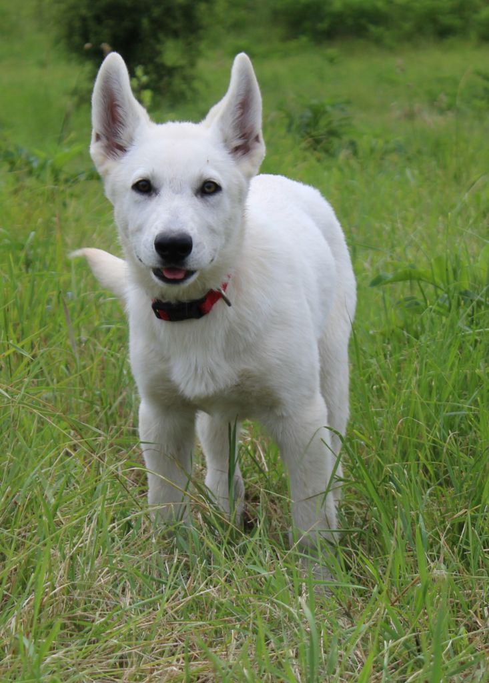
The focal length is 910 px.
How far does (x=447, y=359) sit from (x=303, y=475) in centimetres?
74

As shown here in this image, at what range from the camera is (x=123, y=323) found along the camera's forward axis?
14.5 feet

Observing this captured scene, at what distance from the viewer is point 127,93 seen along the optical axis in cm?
327

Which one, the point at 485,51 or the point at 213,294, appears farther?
the point at 485,51

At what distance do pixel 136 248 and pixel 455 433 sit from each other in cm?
129

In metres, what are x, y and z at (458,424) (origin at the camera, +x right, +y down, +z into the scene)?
(0.77, 0.30, 3.27)

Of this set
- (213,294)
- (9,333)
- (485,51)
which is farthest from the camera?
(485,51)

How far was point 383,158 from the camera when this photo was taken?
7.94 m

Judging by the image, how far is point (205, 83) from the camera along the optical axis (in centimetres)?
1316

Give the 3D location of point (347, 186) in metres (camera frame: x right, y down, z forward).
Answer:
(0.76, -1.14, 6.69)

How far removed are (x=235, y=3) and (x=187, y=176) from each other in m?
18.3

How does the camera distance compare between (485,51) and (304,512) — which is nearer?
(304,512)

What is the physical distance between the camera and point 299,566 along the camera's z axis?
3041 millimetres

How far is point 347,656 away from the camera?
2.24m

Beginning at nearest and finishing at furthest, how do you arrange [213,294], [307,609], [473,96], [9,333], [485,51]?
[307,609], [213,294], [9,333], [473,96], [485,51]

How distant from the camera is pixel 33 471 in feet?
9.50

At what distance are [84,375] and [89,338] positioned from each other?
0.24m

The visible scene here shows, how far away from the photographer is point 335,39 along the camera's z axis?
1938 cm

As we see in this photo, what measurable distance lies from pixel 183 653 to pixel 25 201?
3.66m

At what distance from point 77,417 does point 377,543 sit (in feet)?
4.62

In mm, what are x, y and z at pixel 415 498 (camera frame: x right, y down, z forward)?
(540, 497, 2889)

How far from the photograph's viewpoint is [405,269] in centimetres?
416

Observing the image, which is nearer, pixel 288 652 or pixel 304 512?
pixel 288 652
